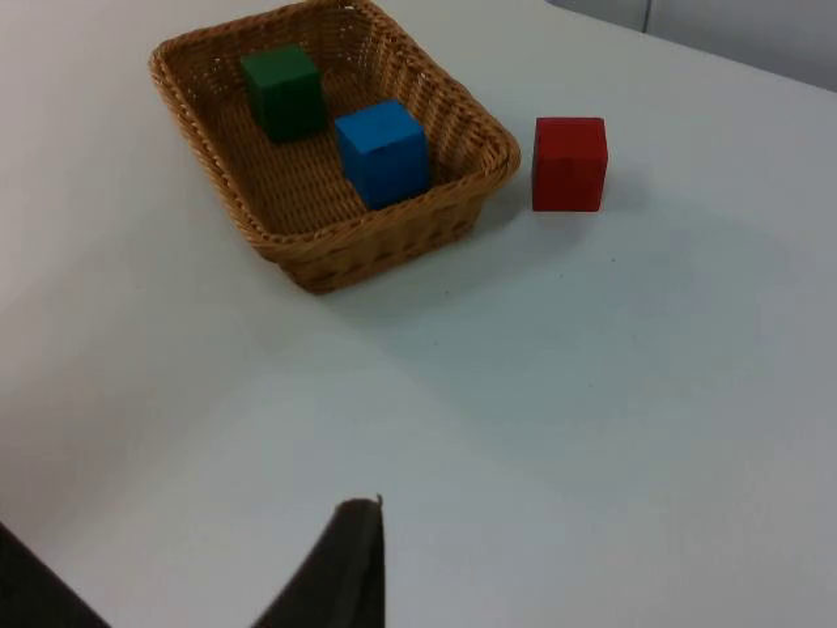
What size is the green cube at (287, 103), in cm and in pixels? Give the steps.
Physical size ≈ 7.0 cm
Edges: (275, 48), (295, 138)
Size in pixels = √((295 - 275)² + (138 - 48)²) = 92 px
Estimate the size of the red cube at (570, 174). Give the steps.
Physical size ≈ 6.6 cm
Edges: (570, 118), (570, 211)
Size in pixels = 211 - 118 = 93 px
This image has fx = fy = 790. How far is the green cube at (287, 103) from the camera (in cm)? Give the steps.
Depth = focal length · physical size / size in pixels = 790 · 7.0 / 92 = 60.1 cm
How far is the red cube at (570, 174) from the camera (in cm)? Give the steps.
Depth = focal length · physical size / size in pixels = 790 · 6.6 / 93 = 56.1 cm
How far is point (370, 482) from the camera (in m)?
0.445
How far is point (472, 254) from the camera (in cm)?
56.4
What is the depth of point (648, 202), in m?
0.593
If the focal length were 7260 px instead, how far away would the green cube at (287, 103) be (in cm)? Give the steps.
Depth = focal length · physical size / size in pixels = 7260 · 7.0 / 92 = 552.4 cm
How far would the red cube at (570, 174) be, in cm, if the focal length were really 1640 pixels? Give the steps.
Depth = focal length · physical size / size in pixels = 1640 · 6.6 / 93 = 116.4 cm
